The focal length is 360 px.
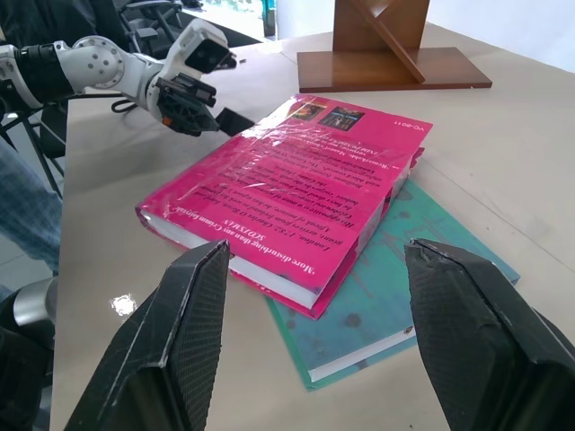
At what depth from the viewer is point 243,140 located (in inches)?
13.45

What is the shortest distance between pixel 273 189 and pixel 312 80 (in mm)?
353

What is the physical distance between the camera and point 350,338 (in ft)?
0.73

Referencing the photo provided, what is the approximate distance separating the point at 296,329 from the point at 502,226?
22.4 centimetres

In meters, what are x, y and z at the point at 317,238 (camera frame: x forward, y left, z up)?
(0.241, -0.024, -0.016)

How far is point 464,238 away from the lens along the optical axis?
0.920ft

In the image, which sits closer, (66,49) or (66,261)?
(66,261)

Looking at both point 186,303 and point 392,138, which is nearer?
point 186,303

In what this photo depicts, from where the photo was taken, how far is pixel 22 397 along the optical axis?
0.975ft

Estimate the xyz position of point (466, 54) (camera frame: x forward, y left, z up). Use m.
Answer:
(0.634, -0.333, 0.290)

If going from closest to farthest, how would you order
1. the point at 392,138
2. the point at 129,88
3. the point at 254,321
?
1. the point at 254,321
2. the point at 392,138
3. the point at 129,88

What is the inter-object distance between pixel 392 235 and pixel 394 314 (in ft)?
0.23

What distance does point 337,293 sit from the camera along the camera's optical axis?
0.24 m

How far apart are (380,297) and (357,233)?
0.154 ft

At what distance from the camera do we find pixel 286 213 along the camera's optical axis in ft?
0.85

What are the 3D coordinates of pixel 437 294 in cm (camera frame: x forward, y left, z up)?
(7.9, -3.5, -1.8)

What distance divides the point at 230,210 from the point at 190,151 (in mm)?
208

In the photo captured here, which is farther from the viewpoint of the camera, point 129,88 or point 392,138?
point 129,88

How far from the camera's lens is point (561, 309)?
25.7 centimetres

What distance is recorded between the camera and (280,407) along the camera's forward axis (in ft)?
0.72

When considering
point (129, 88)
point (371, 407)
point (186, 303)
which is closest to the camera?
point (186, 303)

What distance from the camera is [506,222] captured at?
32.5 centimetres

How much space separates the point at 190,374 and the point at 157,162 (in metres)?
0.40
